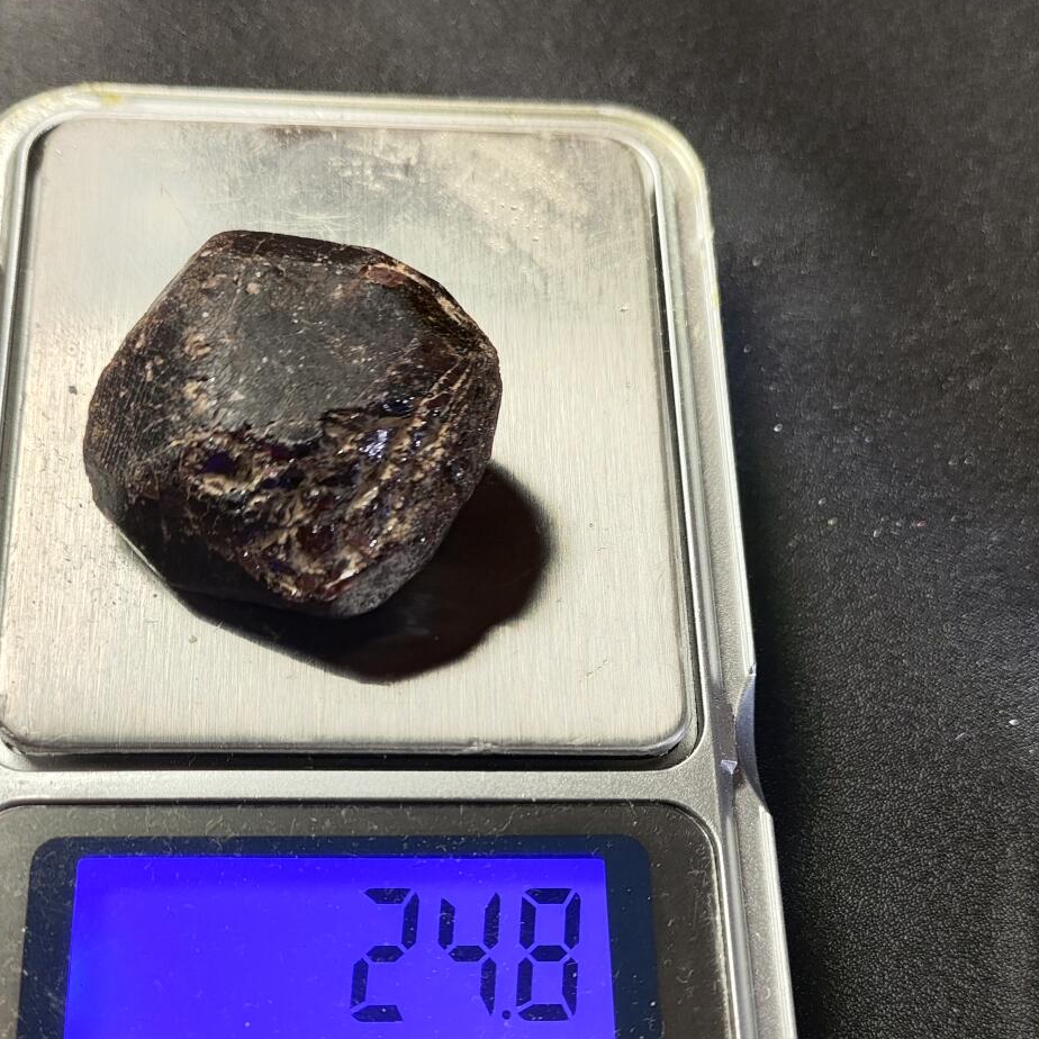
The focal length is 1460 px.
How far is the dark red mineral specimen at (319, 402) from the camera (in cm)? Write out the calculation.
Endpoints: (85, 423), (498, 423)
True size: about 2.9 cm
Size in pixels = 498 - 85 = 413 px
Distance = focal length * true size / size in pixels = 1460 * 2.9 / 413 = 10.3 cm
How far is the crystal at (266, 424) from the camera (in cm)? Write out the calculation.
Endpoints: (86, 419), (498, 419)
True size: about 2.8 cm
Size in pixels = 498 - 86 = 412 px
Distance = focal length * true size / size in pixels = 1460 * 2.8 / 412 = 9.9 cm
